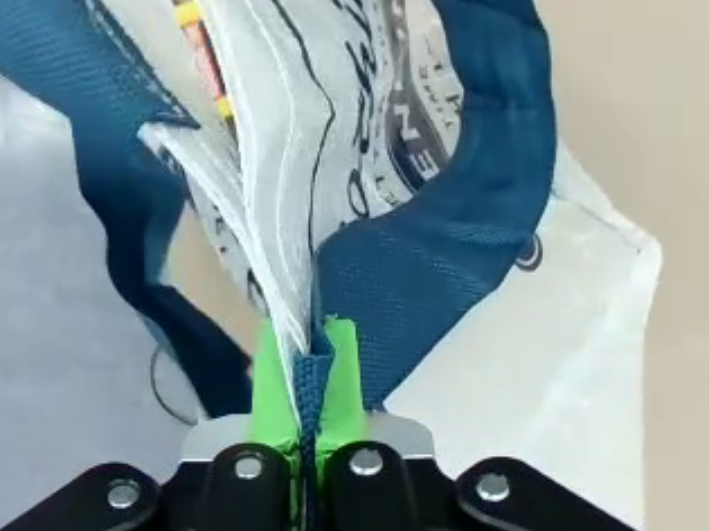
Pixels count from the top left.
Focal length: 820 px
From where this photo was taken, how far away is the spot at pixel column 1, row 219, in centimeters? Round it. 139 centimeters.
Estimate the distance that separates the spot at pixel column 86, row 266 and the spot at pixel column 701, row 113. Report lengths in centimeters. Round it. 120 centimeters.
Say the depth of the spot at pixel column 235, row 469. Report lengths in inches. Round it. 4 inches.
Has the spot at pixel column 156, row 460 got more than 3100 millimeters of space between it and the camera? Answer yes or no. No.
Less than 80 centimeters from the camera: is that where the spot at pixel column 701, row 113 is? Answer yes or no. Yes.
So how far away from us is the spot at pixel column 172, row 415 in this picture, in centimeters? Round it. 149 centimeters.
